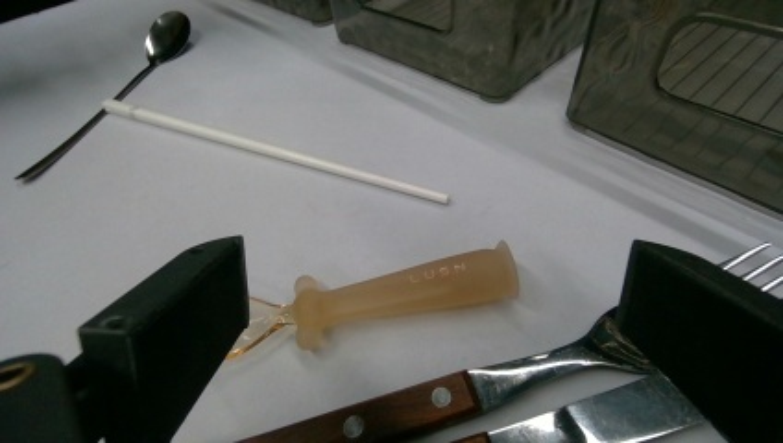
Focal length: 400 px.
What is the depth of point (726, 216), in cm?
15.6
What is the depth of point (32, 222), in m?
0.205
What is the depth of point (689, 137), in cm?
16.0
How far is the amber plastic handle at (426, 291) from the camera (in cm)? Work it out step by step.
Actual size: about 8.0 cm
Opposite edges: (292, 316), (517, 275)
Size in pixels = sqrt((517 - 292)^2 + (316 - 275)^2) = 229 px
Depth = focal length * actual size / size in pixels = 400 * 8.0 / 229 = 14.0 cm
